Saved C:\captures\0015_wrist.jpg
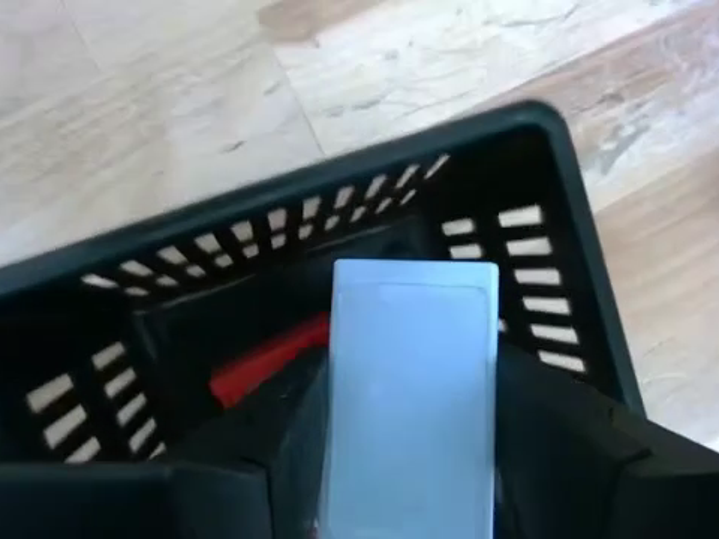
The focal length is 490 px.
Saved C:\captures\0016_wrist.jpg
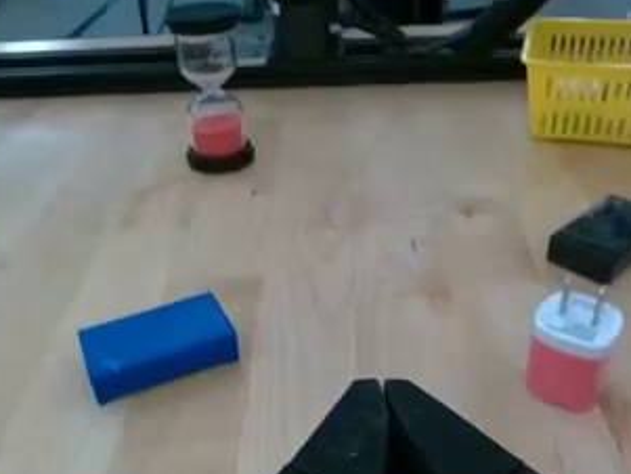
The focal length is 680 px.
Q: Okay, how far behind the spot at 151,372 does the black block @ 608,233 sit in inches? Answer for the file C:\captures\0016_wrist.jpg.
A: 2.4 inches
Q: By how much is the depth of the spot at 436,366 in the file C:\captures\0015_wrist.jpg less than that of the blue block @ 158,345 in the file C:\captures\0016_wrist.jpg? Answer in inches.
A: 7.3 inches
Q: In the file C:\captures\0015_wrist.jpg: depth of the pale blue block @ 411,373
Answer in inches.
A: 3.7 inches
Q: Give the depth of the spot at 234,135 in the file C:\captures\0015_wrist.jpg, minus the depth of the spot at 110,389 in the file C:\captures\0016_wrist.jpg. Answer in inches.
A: -5.5 inches
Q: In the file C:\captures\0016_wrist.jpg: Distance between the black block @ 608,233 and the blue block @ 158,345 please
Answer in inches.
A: 8.8 inches
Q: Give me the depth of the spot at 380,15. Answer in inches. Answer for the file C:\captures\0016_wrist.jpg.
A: 23.8 inches
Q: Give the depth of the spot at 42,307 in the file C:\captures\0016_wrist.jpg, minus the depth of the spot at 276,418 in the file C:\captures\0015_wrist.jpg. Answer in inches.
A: 10.4 inches
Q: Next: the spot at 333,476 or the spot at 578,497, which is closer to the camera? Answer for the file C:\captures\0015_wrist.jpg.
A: the spot at 578,497
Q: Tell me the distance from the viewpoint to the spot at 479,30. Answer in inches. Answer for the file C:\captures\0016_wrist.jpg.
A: 22.4 inches
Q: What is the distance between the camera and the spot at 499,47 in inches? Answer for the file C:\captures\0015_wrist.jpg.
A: 5.7 inches
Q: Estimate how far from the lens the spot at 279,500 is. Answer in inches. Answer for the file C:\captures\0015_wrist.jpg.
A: 2.5 inches
